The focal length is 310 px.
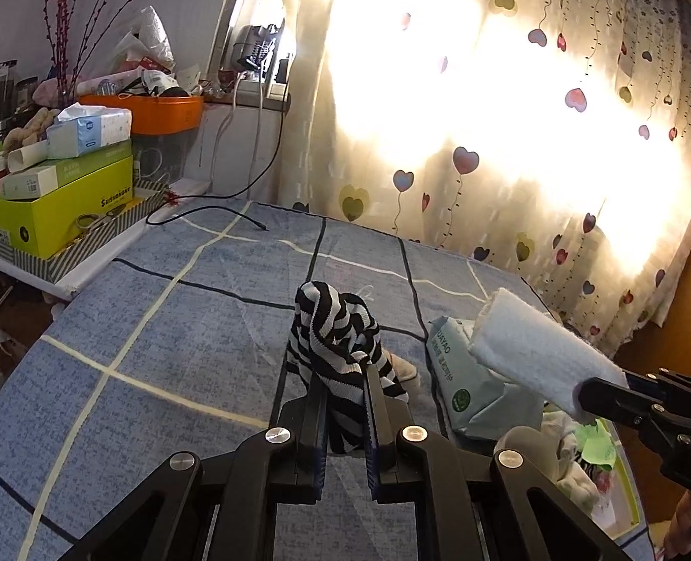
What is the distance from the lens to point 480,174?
2.167 feet

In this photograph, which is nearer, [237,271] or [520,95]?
[237,271]

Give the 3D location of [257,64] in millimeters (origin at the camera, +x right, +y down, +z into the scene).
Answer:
(-203, -513, 587)

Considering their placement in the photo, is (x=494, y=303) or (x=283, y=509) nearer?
(x=494, y=303)

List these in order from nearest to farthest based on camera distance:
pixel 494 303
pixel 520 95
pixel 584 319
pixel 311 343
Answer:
pixel 311 343, pixel 494 303, pixel 520 95, pixel 584 319

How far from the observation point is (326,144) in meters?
0.60

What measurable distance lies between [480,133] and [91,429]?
0.83m

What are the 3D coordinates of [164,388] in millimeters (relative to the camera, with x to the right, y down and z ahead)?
(-161, 94, 231)

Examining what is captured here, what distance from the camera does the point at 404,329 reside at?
39.1cm

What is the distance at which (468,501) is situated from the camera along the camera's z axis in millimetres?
51

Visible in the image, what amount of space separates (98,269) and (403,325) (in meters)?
0.42

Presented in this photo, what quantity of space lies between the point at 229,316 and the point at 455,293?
374mm

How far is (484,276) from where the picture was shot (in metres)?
0.62

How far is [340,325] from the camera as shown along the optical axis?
0.12 metres

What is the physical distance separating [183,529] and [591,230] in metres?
1.07

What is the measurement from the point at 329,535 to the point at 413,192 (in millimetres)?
621

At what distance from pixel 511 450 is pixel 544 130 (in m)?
0.80

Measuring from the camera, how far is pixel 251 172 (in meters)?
0.71

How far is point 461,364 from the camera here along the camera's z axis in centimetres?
30.2

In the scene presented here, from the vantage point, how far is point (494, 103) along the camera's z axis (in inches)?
22.52

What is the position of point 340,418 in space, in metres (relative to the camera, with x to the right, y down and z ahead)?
(-0.002, 0.050, 0.106)

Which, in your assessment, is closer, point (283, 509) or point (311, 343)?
point (311, 343)

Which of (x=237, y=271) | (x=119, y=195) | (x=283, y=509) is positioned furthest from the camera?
(x=119, y=195)
